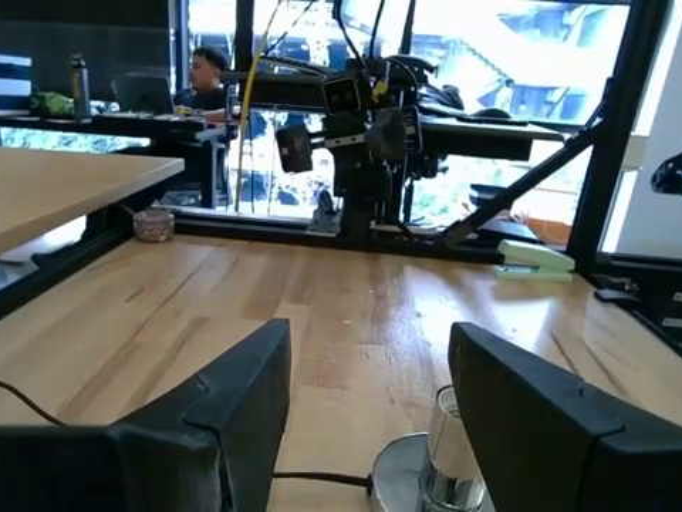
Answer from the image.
lens-to-spot at (672,297) distance (centimetres) = 78
the spot at (574,309) observed depth (centimetres) = 63
the spot at (465,377) depth estimate (centimetres) = 9
the spot at (638,71) depth (centimetres) = 69
